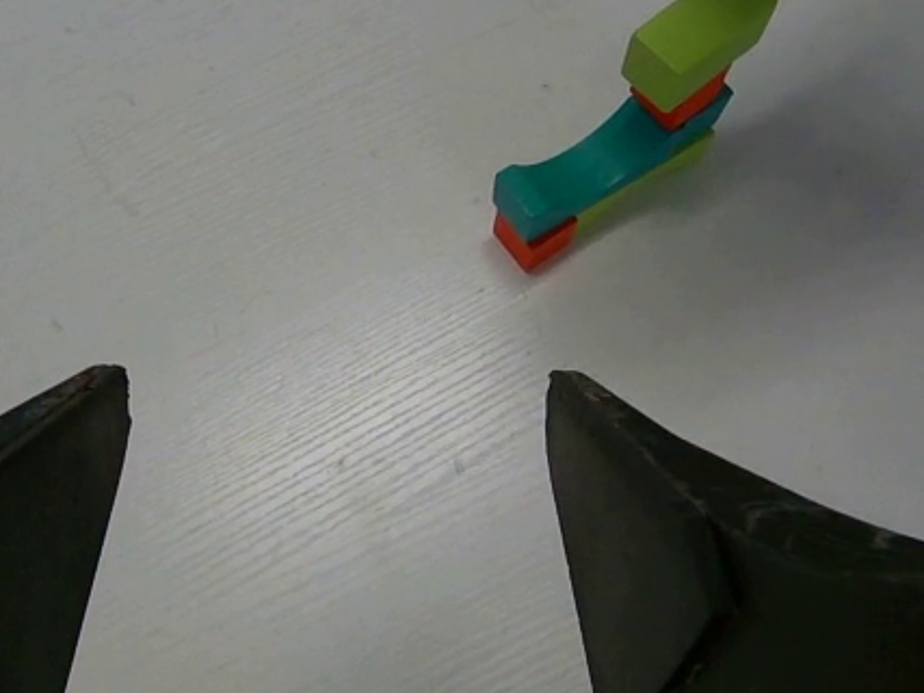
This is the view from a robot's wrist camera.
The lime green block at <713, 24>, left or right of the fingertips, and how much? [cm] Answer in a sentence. Taken left-right from the claw, the lime green block at <713, 24> is located 12.8 cm right.
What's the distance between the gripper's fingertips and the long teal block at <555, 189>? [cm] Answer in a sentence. Distance from the claw tips to the long teal block at <555, 189> is estimated at 21.8 cm.
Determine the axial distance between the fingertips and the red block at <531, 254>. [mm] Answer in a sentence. The axial distance from the jaws to the red block at <531, 254> is 160 mm.
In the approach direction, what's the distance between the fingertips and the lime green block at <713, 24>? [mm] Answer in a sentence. To be level with the lime green block at <713, 24>, the gripper must still advance 182 mm.
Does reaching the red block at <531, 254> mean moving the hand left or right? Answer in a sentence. The side of the gripper that the red block at <531, 254> is on is the right.
